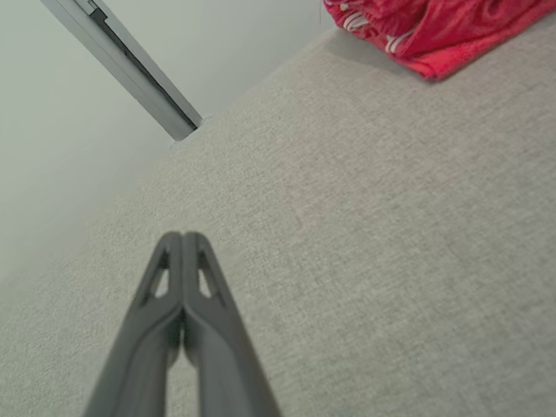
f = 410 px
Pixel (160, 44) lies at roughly 62.4 centimeters from the camera.
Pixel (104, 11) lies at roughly 57.4 centimeters from the camera.
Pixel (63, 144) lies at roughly 67.1 centimeters from the camera.
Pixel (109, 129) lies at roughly 67.8 centimeters from the camera.
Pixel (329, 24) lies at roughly 67.1 centimeters from the camera.
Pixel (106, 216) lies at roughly 39.2 centimeters from the camera.
